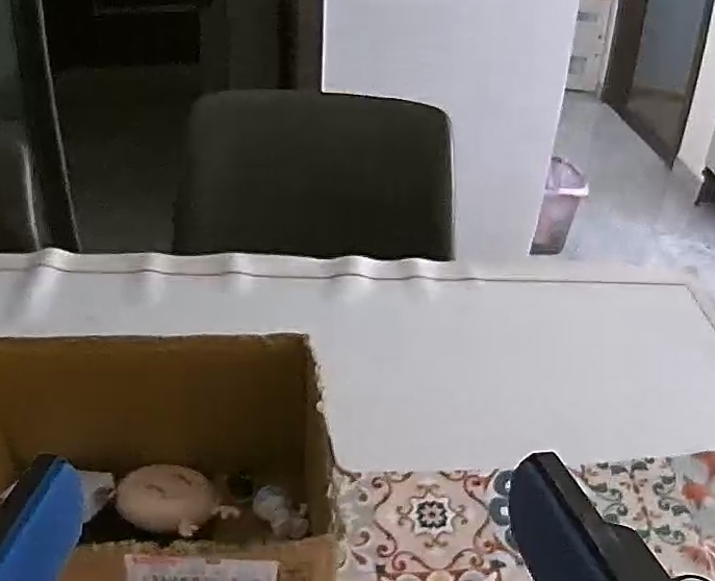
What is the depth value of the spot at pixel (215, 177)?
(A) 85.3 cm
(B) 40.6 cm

A

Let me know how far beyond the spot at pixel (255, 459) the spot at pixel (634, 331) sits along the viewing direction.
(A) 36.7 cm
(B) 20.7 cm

B

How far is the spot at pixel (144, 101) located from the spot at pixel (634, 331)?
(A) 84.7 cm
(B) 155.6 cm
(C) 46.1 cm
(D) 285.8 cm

D

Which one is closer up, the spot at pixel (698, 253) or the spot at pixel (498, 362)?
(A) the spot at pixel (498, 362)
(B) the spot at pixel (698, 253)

A

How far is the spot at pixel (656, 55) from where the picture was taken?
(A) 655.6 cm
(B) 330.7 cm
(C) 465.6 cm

B

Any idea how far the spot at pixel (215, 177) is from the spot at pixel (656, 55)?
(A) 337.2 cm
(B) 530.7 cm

A

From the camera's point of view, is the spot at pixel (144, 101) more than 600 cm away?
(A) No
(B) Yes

A

